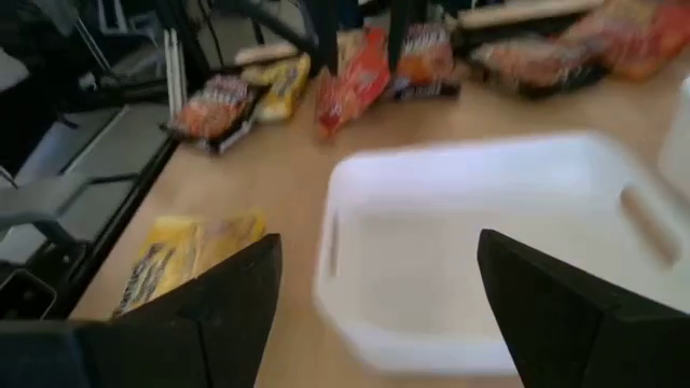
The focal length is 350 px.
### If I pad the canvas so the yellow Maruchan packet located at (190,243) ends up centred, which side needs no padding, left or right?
right

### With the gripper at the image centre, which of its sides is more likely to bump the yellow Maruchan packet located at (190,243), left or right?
left

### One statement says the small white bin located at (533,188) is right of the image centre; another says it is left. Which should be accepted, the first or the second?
the first

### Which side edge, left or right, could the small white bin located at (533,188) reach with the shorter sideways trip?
right

